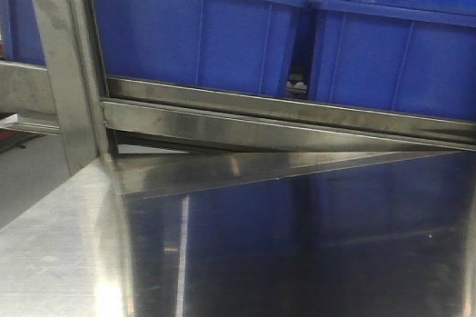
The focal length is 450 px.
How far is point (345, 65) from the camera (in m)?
0.694
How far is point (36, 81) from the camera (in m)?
0.681
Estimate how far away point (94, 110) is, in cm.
64.4
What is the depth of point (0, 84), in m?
0.681
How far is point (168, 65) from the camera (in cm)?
70.3
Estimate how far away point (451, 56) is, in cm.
68.3
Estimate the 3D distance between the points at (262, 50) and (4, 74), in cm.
39.0
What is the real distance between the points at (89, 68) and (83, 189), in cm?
17.7
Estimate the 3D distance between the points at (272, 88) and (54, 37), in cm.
31.3
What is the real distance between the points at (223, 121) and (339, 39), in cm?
21.5
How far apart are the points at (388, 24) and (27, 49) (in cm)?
56.2
